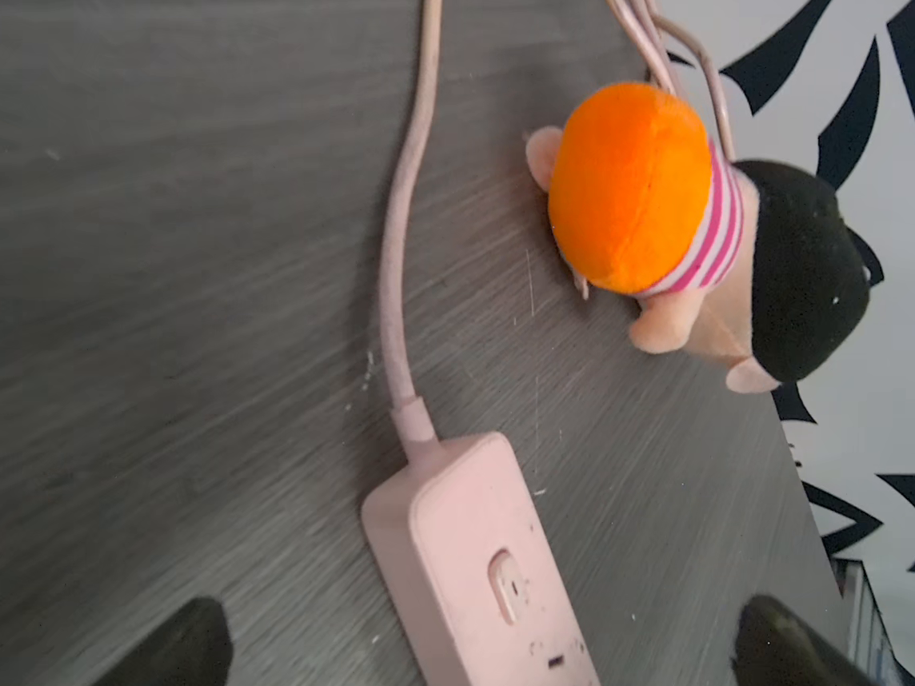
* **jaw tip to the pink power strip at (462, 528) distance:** 0.049 meters
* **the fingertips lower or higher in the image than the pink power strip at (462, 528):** lower
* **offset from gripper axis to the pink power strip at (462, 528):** left 0.002 meters / down 0.023 meters
